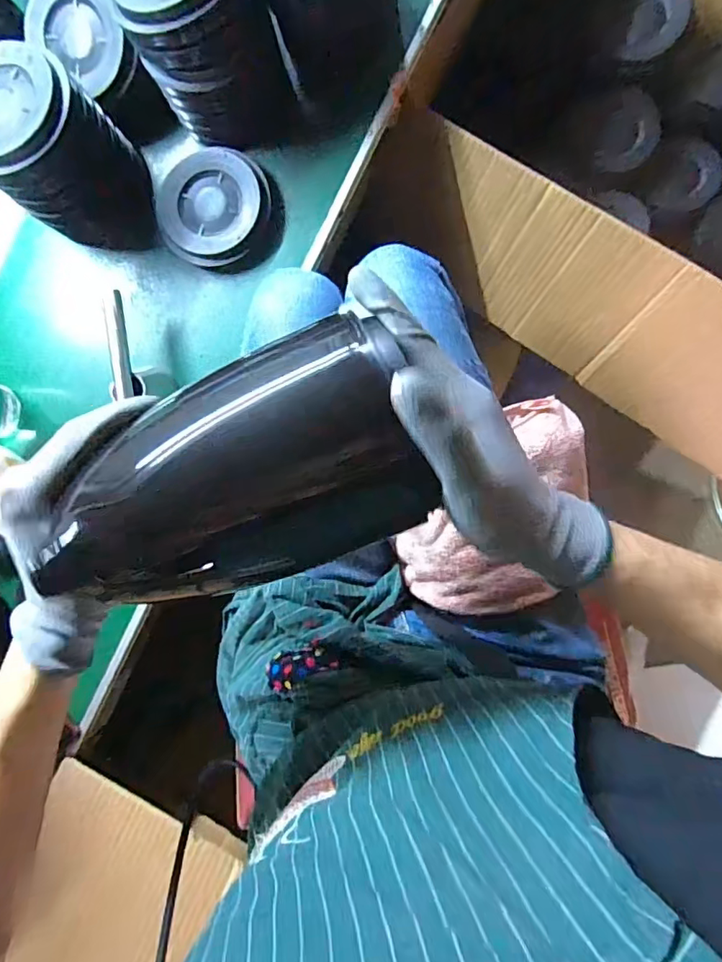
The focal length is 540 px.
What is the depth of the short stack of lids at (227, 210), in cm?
57.9
